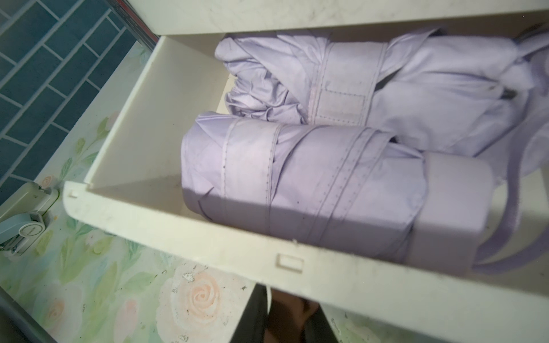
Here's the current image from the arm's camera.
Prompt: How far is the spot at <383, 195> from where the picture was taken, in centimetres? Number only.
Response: 7.7

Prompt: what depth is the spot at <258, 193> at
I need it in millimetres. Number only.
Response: 95

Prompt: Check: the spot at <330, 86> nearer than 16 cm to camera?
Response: yes

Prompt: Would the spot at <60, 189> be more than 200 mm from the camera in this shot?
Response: yes

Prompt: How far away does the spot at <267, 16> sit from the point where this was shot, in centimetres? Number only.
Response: 9.5

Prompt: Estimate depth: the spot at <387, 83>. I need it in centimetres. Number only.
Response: 9.9

